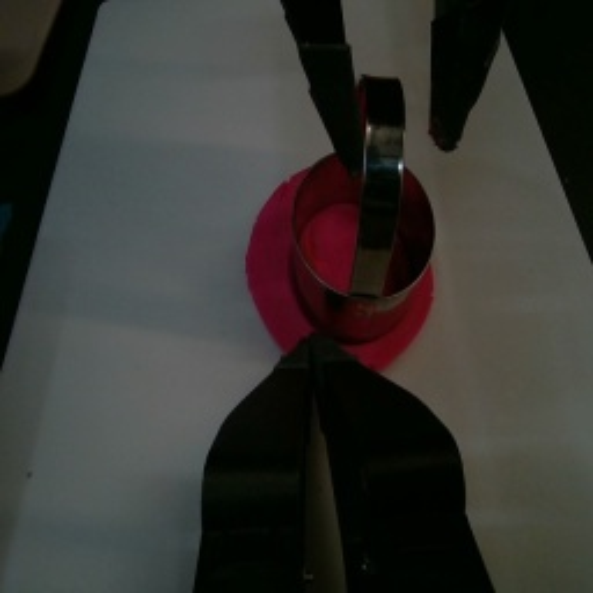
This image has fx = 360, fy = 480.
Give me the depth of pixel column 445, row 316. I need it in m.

0.160

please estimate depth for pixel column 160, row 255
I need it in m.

0.170

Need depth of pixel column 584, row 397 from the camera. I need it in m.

0.148

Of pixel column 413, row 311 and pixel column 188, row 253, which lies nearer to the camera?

pixel column 413, row 311

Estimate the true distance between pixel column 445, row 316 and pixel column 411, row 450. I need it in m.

0.099

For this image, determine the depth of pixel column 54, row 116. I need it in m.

0.201

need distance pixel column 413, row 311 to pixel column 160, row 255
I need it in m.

0.115

